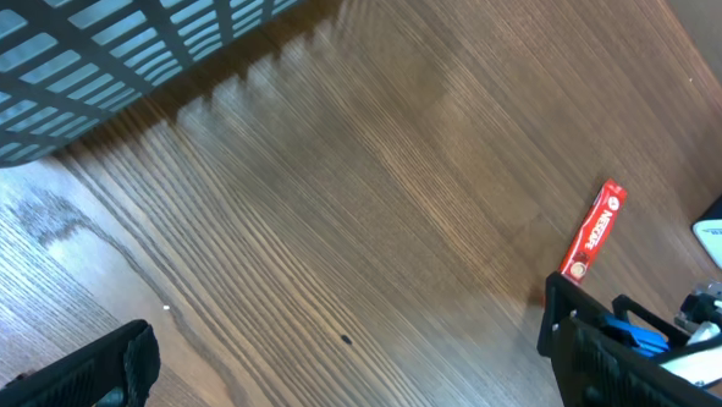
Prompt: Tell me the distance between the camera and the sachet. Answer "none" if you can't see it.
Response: 43.5 centimeters

